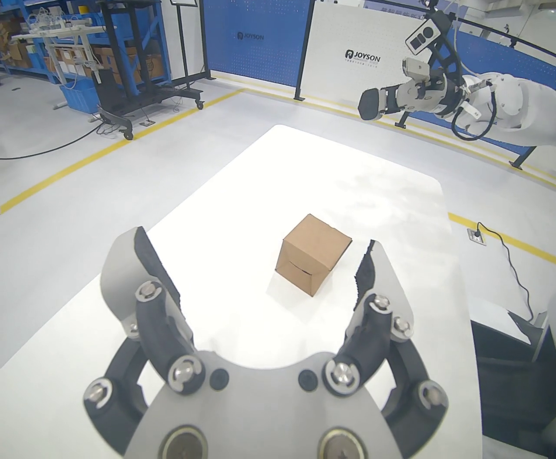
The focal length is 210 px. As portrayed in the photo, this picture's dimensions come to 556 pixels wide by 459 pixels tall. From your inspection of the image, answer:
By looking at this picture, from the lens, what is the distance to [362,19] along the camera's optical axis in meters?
2.053

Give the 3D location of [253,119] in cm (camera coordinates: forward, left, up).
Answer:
(233.7, 14.5, 129.6)

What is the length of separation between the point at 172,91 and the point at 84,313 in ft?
8.809

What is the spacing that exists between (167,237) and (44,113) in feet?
10.417

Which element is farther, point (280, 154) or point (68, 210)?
point (68, 210)

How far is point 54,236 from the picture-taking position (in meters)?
1.074

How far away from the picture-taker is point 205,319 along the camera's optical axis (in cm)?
28.6

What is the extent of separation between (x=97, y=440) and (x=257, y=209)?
1.340 feet

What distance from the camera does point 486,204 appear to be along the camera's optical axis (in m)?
1.663

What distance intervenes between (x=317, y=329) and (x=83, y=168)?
1967mm

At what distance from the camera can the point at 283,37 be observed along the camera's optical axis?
2503mm

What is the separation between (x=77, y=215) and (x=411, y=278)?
5.306ft

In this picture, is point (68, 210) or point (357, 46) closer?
point (68, 210)

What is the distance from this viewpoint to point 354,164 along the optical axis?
25.49 inches

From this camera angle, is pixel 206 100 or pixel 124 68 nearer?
pixel 124 68

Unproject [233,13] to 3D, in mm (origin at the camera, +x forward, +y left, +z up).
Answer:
(2536, 417, 2880)

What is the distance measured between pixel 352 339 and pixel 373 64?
3.235 metres

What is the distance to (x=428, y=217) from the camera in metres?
0.518

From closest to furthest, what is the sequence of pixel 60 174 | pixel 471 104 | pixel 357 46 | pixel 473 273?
pixel 471 104
pixel 473 273
pixel 60 174
pixel 357 46

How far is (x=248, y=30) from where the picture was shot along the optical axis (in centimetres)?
260.6

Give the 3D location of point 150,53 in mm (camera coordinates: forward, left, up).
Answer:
(2315, 1375, 2141)

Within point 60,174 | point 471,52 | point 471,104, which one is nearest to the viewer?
point 471,104

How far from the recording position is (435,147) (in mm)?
2342
